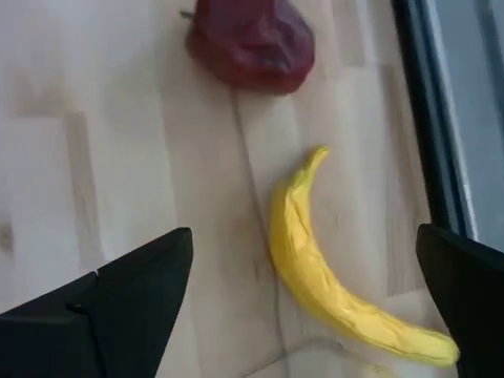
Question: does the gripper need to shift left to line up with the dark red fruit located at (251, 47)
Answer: Yes

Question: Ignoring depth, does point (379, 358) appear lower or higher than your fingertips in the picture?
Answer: Lower.

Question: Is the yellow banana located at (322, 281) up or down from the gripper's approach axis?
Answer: Down.

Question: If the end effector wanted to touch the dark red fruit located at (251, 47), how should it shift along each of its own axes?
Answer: 2.6 centimetres left; 6.1 centimetres up; 10.0 centimetres forward.

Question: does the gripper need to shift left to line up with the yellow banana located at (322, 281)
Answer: No

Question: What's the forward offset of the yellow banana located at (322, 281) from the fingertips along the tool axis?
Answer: 6.8 centimetres.

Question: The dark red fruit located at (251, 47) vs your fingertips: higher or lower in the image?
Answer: Higher.

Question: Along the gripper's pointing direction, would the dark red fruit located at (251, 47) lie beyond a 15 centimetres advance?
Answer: No

